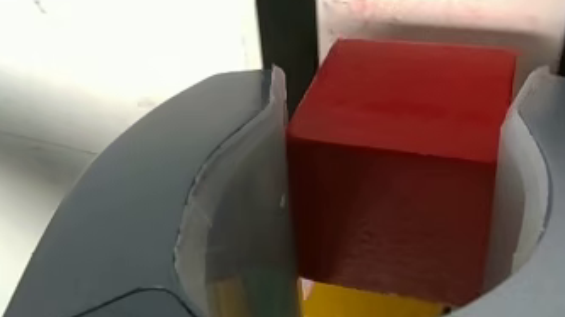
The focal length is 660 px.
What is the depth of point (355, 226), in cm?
12.7
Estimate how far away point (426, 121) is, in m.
0.121
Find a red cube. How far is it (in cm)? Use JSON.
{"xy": [396, 124], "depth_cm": 12.1}
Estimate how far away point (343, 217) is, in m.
0.127
